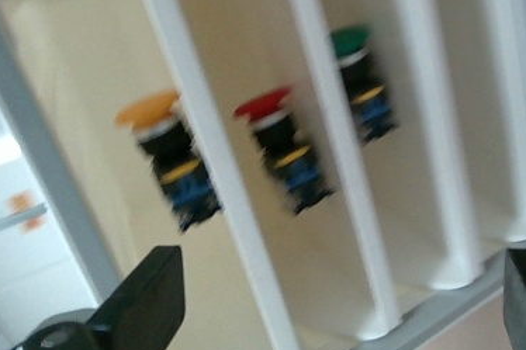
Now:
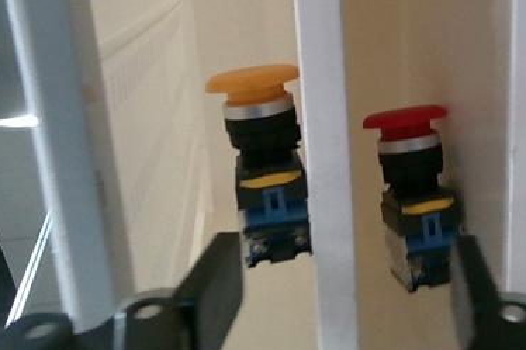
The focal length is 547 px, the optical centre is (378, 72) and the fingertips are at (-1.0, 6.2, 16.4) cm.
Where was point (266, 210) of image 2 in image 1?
[183, 191]
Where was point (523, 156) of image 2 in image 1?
[335, 110]
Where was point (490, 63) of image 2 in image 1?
[302, 57]
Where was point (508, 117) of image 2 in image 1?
[319, 88]
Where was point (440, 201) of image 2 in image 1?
[299, 151]
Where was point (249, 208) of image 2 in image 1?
[172, 192]
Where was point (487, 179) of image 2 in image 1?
[321, 129]
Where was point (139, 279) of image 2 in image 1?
[118, 257]
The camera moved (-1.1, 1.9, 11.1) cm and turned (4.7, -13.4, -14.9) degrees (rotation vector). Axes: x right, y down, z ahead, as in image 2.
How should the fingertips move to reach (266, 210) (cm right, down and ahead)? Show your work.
Same point in image 1: (183, 191)
Lens distortion: small, but the point shifts too little to triangulate reliably
Estimated depth ≈ 21.3 cm
Right of the camera = (x - centre x) × depth / focal length = (266 - 378) × 21.3 / 547 = -4.4 cm
Down from the camera = (y - centre y) × depth / focal length = (210 - 72) × 21.3 / 547 = 5.4 cm
From the fingertips = (right, down, depth) - fingertips = (-4.4, 5.4, 21.3) - (-1.0, 6.2, 16.4) = (-3.4, -0.8, 4.9) cm
Between the fingers? no
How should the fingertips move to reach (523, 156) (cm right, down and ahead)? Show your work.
Same point in image 1: (335, 110)
Lens distortion: small
With the camera's turn undone = (335, 110) rotated by (-4.7, 13.4, 14.9) degrees = (448, 160)
Shift in x = 448 - 523 = -75 px
Pixels from centre = 448 - 378 = 70 px
Depth = (focal length × move right - pixels from centre × move ahead) / shift = (547 × (-1.1) - 70 × 11.1) / (-75) = (-601.7 - 777) / (-75) = -1378.7 / (-75) = 18.4 cm
Right of the camera = (x - centre x) × depth / focal length = (523 - 378) × 18.4 / 547 = 4.9 cm
Down from the camera = (y - centre y) × depth / focal length = (156 - 72) × 18.4 / 547 = 2.8 cm
From the fingertips = (right, down, depth) - fingertips = (4.9, 2.8, 18.4) - (-1.0, 6.2, 16.4) = (5.9, -3.4, 2.0) cm
Between the fingers? no
